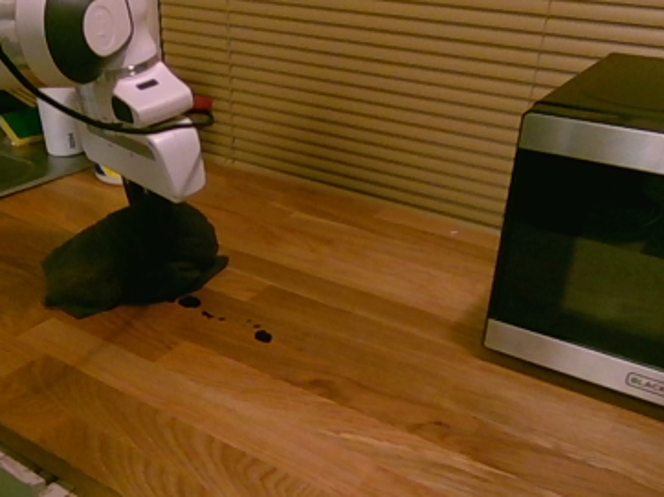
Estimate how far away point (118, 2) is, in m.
0.60
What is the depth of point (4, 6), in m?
0.57
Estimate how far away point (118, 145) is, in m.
0.75
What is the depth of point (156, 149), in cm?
66.6
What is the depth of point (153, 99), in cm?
66.0
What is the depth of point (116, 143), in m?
0.75
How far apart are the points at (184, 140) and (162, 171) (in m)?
0.04
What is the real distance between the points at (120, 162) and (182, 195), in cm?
11.2
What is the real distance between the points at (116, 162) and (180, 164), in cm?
12.2
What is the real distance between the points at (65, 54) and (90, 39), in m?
0.03
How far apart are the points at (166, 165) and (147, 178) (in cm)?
5.8
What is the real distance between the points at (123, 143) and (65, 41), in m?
0.18
